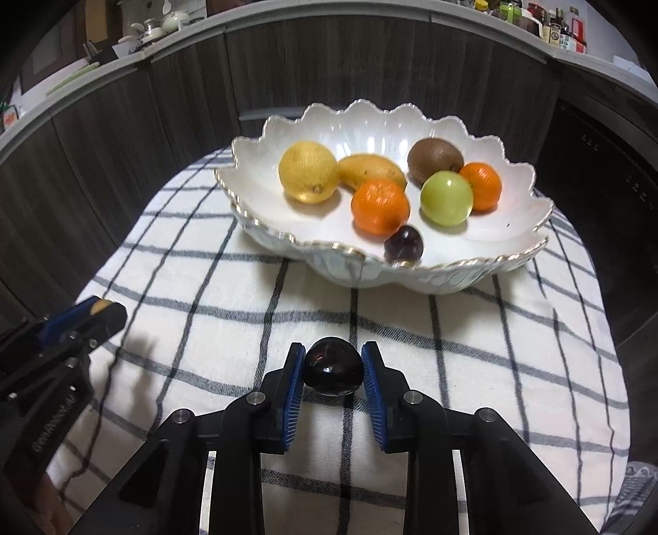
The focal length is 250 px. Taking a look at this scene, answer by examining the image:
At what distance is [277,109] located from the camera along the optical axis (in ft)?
2.19

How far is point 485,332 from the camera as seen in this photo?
0.509 ft

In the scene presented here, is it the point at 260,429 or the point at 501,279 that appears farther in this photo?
the point at 501,279

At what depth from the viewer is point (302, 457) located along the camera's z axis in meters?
0.11

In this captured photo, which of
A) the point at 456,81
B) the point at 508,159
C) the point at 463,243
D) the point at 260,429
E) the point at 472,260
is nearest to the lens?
the point at 260,429

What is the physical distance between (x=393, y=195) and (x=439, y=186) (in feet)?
0.15

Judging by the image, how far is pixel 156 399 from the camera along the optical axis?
0.13 metres

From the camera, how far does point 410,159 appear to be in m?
0.24

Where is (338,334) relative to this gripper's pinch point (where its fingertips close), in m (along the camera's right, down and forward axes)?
(0.004, -0.002, 0.032)

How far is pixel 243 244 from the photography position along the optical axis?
0.699ft

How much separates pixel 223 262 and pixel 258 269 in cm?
3.5

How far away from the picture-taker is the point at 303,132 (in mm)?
262

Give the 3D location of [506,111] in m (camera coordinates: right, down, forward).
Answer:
(0.519, -0.500, 0.486)

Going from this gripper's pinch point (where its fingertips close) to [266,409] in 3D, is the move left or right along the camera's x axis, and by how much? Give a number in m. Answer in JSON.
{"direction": "left", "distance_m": 0.021}

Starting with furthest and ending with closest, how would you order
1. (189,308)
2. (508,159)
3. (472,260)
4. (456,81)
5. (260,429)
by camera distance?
(508,159) > (456,81) > (189,308) > (472,260) > (260,429)

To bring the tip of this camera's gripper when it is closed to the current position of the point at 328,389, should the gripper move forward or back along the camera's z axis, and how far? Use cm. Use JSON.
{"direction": "back", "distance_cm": 2.5}

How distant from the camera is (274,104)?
654mm

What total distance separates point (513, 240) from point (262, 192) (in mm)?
212

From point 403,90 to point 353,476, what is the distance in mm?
805

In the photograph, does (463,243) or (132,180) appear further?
(132,180)

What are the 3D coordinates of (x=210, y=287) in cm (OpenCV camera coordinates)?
(-9.5, 0.5, 18.5)

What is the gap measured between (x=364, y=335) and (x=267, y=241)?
0.276 feet

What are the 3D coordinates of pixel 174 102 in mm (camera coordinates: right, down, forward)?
(-589, -674, 643)

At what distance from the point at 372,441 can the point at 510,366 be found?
0.11m

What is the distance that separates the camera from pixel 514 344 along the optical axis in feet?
0.48

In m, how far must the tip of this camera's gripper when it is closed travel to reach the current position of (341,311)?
0.04

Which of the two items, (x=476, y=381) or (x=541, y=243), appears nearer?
(x=541, y=243)
